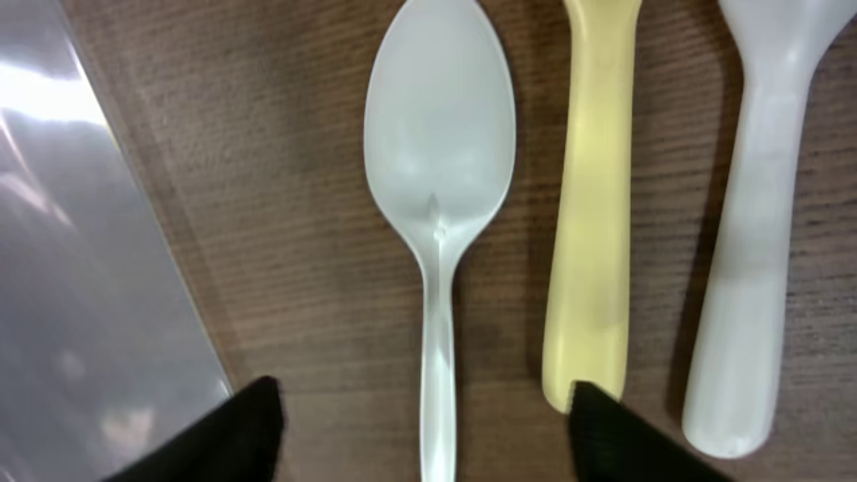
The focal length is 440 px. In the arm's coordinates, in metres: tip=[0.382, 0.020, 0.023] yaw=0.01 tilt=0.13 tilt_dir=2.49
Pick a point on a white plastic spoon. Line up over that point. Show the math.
White plastic spoon: pixel (784, 28)
Spot straight below the gripper: (436, 324)
Offset right in the picture ~ 0.069 m
Offset up in the picture ~ 0.075 m
Picture right, in the arm's axes = (cos(yaw), sin(yaw)) = (cos(0.01), sin(0.01)) = (1.000, 0.010)
Picture up, in the arm's axes = (-sin(yaw), cos(yaw)) = (-0.010, 1.000)
Move = offset right * picture right + offset up * picture up = 0.069 * (1.000, 0.010) + 0.075 * (-0.010, 1.000) = (0.068, 0.076) m
New position = tip + move = (0.382, 0.020) + (0.068, 0.076) = (0.450, 0.096) m
Distance to move = sqrt(0.068**2 + 0.076**2) = 0.102 m
Lined up to begin with (within 0.02 m)? 0.102 >= 0.02, so no
